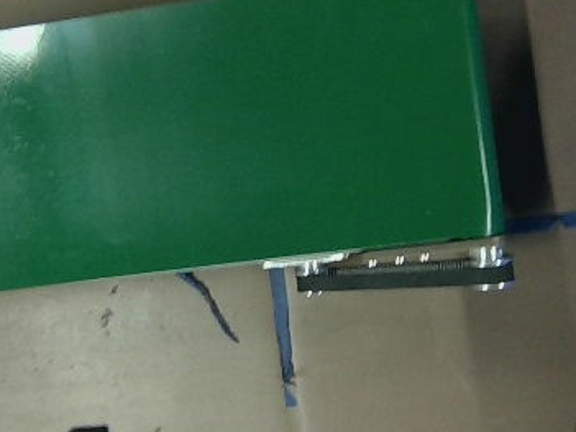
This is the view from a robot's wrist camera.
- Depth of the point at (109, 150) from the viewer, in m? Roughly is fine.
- Approx. 0.43 meters.
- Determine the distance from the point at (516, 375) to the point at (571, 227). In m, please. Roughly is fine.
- Approx. 0.10 meters.
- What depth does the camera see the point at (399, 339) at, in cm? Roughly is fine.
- Approx. 50 centimeters.
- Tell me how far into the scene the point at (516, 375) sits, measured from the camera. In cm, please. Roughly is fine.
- Approx. 49 centimeters.
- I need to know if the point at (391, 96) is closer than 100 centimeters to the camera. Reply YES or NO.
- YES.
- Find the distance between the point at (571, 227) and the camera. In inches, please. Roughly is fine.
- Approx. 19 inches.
